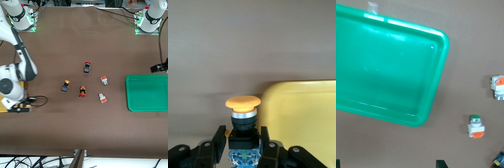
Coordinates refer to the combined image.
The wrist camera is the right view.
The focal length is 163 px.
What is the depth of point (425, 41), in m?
0.419
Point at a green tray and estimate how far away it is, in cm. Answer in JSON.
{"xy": [376, 62], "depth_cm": 44.0}
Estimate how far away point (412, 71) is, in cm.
44.3
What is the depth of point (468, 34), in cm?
41.0
